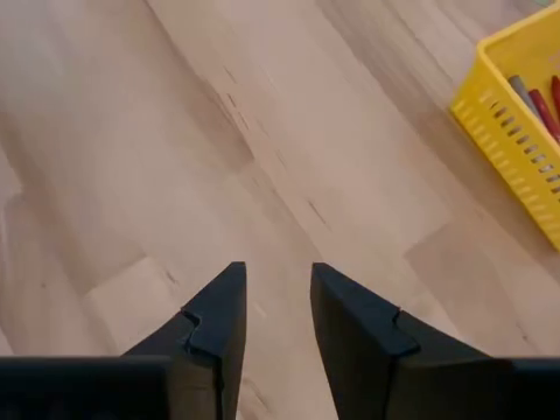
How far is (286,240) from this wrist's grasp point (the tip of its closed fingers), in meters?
0.131

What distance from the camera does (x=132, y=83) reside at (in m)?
0.257

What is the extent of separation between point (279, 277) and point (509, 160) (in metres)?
0.167

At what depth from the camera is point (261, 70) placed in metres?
0.274

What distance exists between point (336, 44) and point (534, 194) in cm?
16.9

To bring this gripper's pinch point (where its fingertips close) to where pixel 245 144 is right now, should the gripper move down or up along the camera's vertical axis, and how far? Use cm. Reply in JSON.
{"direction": "up", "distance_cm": 6.4}

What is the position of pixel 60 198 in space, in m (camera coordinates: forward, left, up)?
(0.228, 0.139, 0.007)

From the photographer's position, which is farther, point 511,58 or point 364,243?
point 511,58

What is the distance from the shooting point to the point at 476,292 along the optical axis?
0.815ft

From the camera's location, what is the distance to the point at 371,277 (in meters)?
0.242

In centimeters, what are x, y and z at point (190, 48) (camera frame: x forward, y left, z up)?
(27.2, 6.5, 11.8)

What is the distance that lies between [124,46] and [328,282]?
0.828ft

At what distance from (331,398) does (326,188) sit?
0.417 ft

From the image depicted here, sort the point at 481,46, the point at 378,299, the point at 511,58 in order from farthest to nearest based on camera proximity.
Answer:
the point at 511,58, the point at 481,46, the point at 378,299

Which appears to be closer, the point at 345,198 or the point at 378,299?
the point at 378,299

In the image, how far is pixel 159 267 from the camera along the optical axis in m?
0.225

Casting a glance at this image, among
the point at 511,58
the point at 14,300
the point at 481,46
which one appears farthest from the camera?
the point at 511,58

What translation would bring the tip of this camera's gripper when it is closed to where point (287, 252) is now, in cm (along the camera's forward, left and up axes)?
(12.9, -0.3, -0.8)

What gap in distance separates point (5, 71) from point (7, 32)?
1.32 inches

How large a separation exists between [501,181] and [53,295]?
0.301 m

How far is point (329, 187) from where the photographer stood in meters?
0.255

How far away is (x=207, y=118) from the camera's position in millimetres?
258

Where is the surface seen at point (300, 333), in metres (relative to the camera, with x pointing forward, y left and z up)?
(0.226, -0.012, -0.073)

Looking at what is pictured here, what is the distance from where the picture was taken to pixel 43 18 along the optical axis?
0.860ft

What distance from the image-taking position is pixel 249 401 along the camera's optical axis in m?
0.210

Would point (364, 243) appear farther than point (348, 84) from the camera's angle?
No

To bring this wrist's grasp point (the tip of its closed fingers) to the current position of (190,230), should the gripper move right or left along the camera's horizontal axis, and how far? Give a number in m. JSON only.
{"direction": "left", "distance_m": 0.057}
